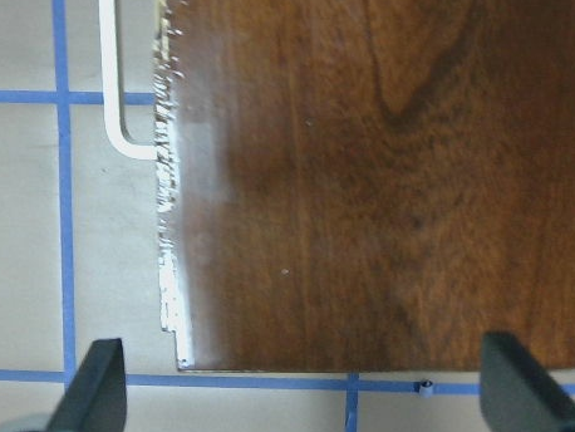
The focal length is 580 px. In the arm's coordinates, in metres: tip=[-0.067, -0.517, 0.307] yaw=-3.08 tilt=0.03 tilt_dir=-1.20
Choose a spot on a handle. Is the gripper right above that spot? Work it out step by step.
Handle: at (114, 127)
Spot straight below the gripper: (285, 248)
Error right in the picture ≈ -0.088 m
Error up in the picture ≈ 0.054 m
Picture right, in the arm's axes = (cos(yaw), sin(yaw)) = (cos(-3.08), sin(-3.08)) = (-0.998, -0.062)
Picture up, in the arm's axes = (-sin(yaw), cos(yaw)) = (0.062, -0.998)
Move = error right · picture right + error up · picture up = -0.088 · (-0.998, -0.062) + 0.054 · (0.062, -0.998) = (0.091, -0.048) m
Goal = tip + move = (-0.067, -0.517) + (0.091, -0.048) = (0.024, -0.565) m
Distance to move = √(0.091² + (-0.048)²) = 0.103 m
Lined up (within 0.02 m)? 0.103 ≥ 0.02, so no
